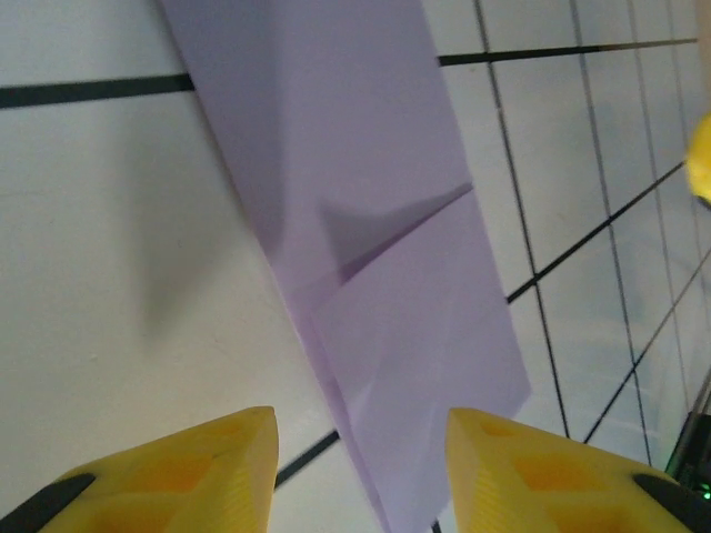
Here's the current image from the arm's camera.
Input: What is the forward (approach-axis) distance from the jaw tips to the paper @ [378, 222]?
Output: That'd be 6 centimeters.
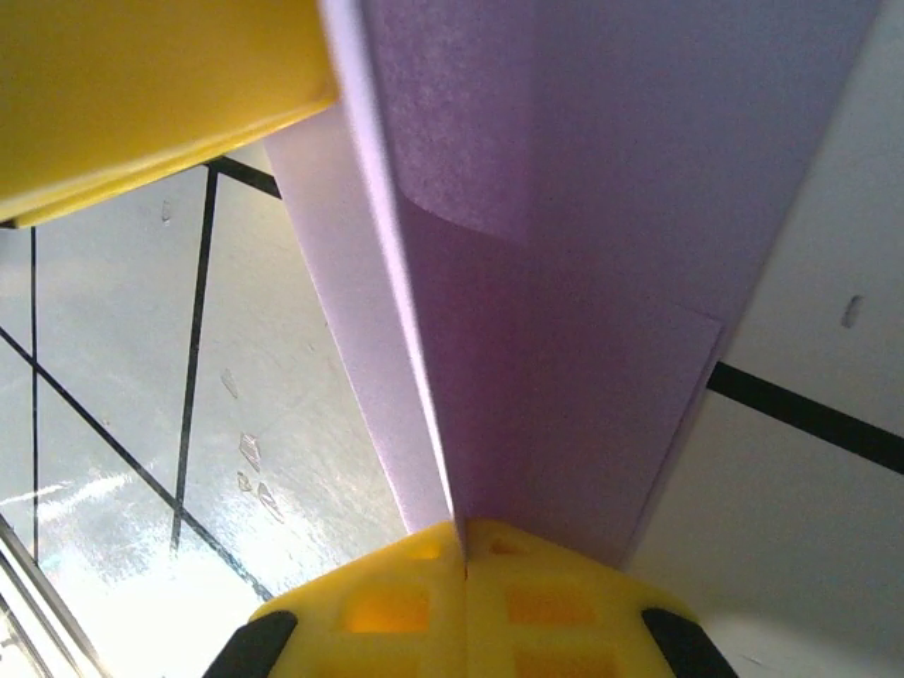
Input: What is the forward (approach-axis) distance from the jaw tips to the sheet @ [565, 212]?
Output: That'd be 1 centimeter.
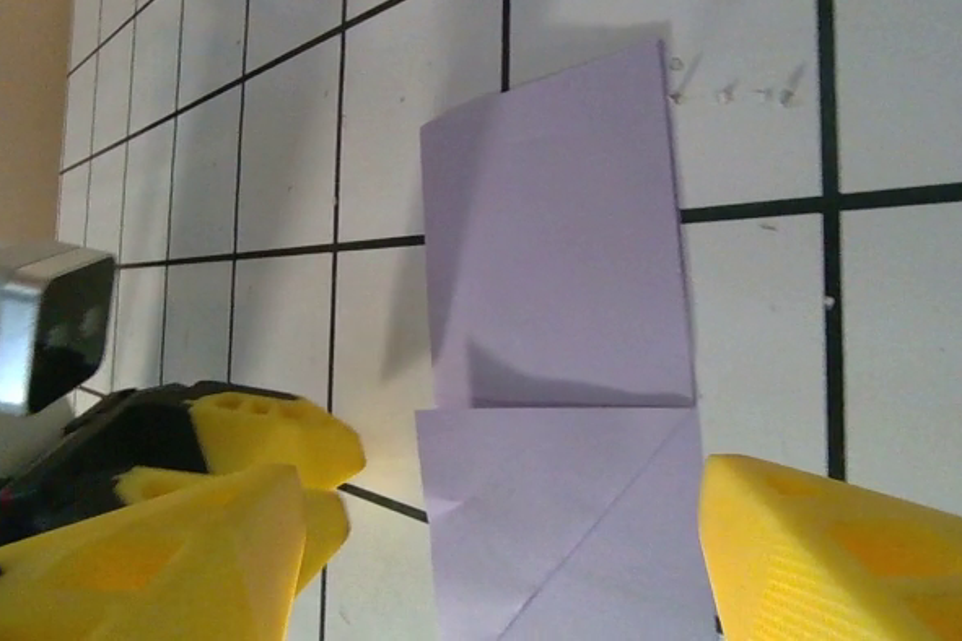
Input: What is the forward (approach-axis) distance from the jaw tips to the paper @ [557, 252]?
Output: That'd be 11 centimeters.
